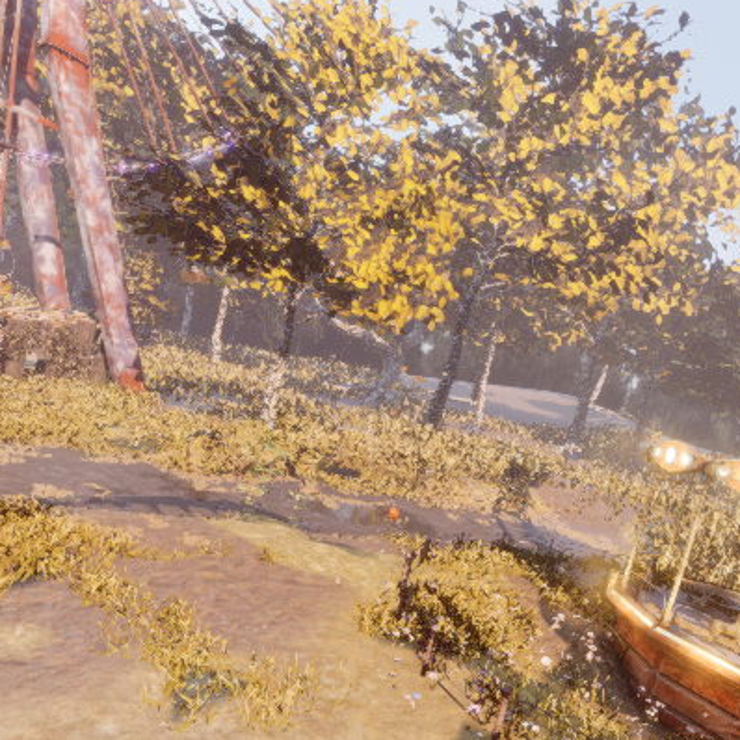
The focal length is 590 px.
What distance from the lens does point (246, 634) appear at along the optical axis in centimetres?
1037

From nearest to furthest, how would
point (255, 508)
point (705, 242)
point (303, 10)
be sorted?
point (255, 508) → point (303, 10) → point (705, 242)

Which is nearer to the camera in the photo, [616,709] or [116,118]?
[616,709]

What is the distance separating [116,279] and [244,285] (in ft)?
103

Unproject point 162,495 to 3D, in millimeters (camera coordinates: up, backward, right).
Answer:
(-4110, -19450, -6484)

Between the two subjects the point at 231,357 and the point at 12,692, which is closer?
the point at 12,692

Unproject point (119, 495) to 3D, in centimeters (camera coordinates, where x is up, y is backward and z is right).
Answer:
(-389, -1851, -739)

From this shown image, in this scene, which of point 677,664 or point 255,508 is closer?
point 677,664

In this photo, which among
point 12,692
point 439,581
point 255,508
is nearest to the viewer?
point 12,692

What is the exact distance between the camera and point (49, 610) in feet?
32.2

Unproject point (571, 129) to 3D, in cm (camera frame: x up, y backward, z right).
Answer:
(1562, -4043, 1353)

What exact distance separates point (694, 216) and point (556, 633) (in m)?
57.8

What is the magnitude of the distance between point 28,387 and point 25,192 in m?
13.2

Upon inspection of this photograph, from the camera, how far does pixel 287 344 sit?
29.4 meters

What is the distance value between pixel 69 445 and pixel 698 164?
194 ft

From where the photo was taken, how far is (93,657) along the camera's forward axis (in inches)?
342

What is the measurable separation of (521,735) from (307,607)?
5.35m

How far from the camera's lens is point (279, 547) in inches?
571

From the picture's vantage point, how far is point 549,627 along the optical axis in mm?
13315

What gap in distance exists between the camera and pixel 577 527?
1119 inches

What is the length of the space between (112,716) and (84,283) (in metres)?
76.7

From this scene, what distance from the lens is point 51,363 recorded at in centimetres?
3357

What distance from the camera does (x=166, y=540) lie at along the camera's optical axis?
1316 centimetres
